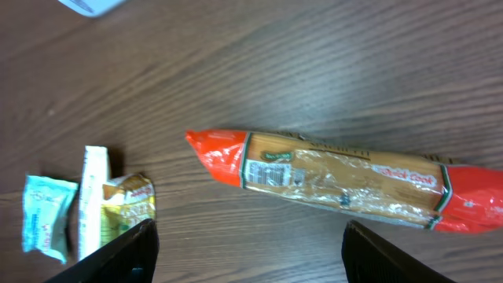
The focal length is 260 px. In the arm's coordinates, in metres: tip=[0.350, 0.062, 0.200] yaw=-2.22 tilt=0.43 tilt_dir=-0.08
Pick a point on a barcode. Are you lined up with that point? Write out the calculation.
Barcode: pixel (269, 174)
Spot straight below the gripper: (289, 166)
Gap right in the picture ≈ -0.018 m
Gap up in the picture ≈ -0.008 m
Picture right, in the arm's axes = (cos(yaw), sin(yaw)) = (cos(-2.22), sin(-2.22)) = (-0.605, -0.797)
Picture up, in the arm's axes = (-sin(yaw), cos(yaw)) = (0.797, -0.605)
Move = gap right · picture right + gap up · picture up = -0.018 · (-0.605, -0.797) + (-0.008) · (0.797, -0.605) = (0.005, 0.019) m
New position = tip + move = (0.350, 0.062) + (0.005, 0.019) = (0.355, 0.081) m
Length of the move = √(0.005² + 0.019²) = 0.01965 m
Lined up (within 0.02 m)? 0.01965 < 0.02, so yes
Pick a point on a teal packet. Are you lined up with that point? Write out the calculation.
Teal packet: pixel (49, 192)
Spot straight below the gripper: (289, 166)
Gap right in the picture ≈ -0.345 m
Gap up in the picture ≈ -0.060 m
Picture right, in the arm's axes = (cos(yaw), sin(yaw)) = (cos(-2.22), sin(-2.22)) = (-0.605, -0.797)
Picture up, in the arm's axes = (-sin(yaw), cos(yaw)) = (0.797, -0.605)
Move = gap right · picture right + gap up · picture up = -0.345 · (-0.605, -0.797) + (-0.060) · (0.797, -0.605) = (0.161, 0.311) m
New position = tip + move = (0.350, 0.062) + (0.161, 0.311) = (0.511, 0.373) m
Length of the move = √(0.161² + 0.311²) = 0.350 m
Lined up (within 0.02 m)? 0.350 ≥ 0.02, so no
